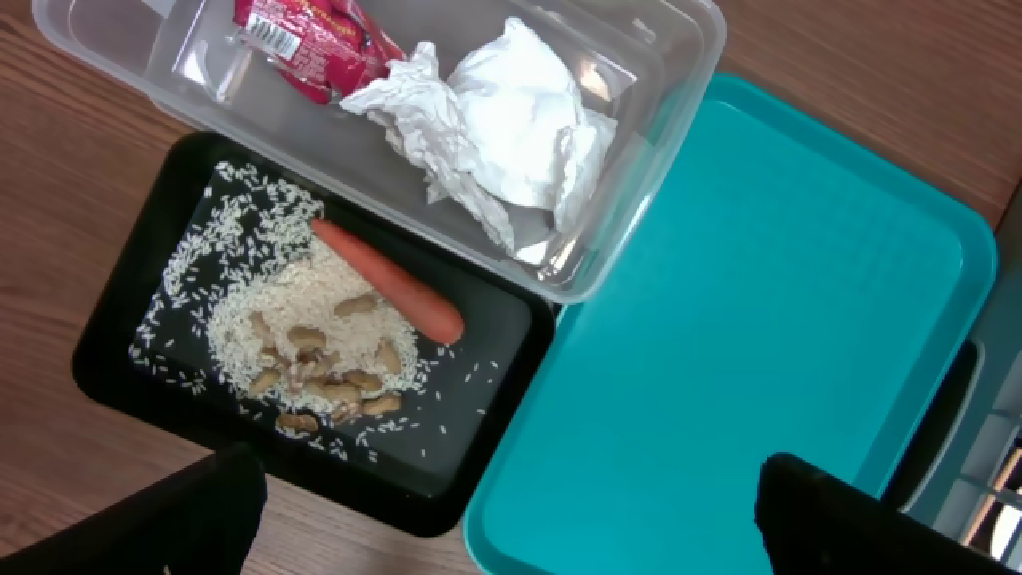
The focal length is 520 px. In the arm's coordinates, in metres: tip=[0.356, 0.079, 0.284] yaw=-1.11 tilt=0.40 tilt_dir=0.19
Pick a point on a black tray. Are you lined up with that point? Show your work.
Black tray: pixel (144, 302)
Going straight down, the gripper lands at: (465, 307)
Gap right in the picture: about -0.220 m
Gap up in the picture: about 0.003 m
Picture right, in the arm's axes = (cos(yaw), sin(yaw)) = (cos(-1.11), sin(-1.11)) = (0.445, -0.896)
Picture up, in the arm's axes = (-sin(yaw), cos(yaw)) = (0.896, 0.445)
Move = gap right * picture right + gap up * picture up = -0.220 * (0.445, -0.896) + 0.003 * (0.896, 0.445) = (-0.095, 0.198) m
Goal = tip + move = (0.356, 0.079) + (-0.095, 0.198) = (0.261, 0.277) m
Distance to move = sqrt((-0.095)^2 + 0.198^2) = 0.220 m
Lined up (within 0.02 m)? 0.220 >= 0.02, so no
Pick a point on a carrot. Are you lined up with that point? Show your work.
Carrot: pixel (388, 283)
Going straight down, the gripper lands at: (465, 307)
Gap right in the picture: about -0.052 m
Gap up in the picture: about 0.018 m
Picture right, in the arm's axes = (cos(yaw), sin(yaw)) = (cos(-1.11), sin(-1.11)) = (0.445, -0.896)
Picture up, in the arm's axes = (-sin(yaw), cos(yaw)) = (0.896, 0.445)
Move = gap right * picture right + gap up * picture up = -0.052 * (0.445, -0.896) + 0.018 * (0.896, 0.445) = (-0.007, 0.055) m
Goal = tip + move = (0.356, 0.079) + (-0.007, 0.055) = (0.349, 0.134) m
Distance to move = sqrt((-0.007)^2 + 0.055^2) = 0.055 m
Lined up (within 0.02 m)? 0.055 >= 0.02, so no
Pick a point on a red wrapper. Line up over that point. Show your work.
Red wrapper: pixel (304, 29)
Going straight down, the gripper lands at: (465, 307)
Gap right in the picture: about -0.106 m
Gap up in the picture: about 0.183 m
Picture right, in the arm's axes = (cos(yaw), sin(yaw)) = (cos(-1.11), sin(-1.11)) = (0.445, -0.896)
Picture up, in the arm's axes = (-sin(yaw), cos(yaw)) = (0.896, 0.445)
Move = gap right * picture right + gap up * picture up = -0.106 * (0.445, -0.896) + 0.183 * (0.896, 0.445) = (0.117, 0.176) m
Goal = tip + move = (0.356, 0.079) + (0.117, 0.176) = (0.473, 0.255) m
Distance to move = sqrt(0.117^2 + 0.176^2) = 0.211 m
Lined up already (within 0.02 m)? 0.211 >= 0.02, so no
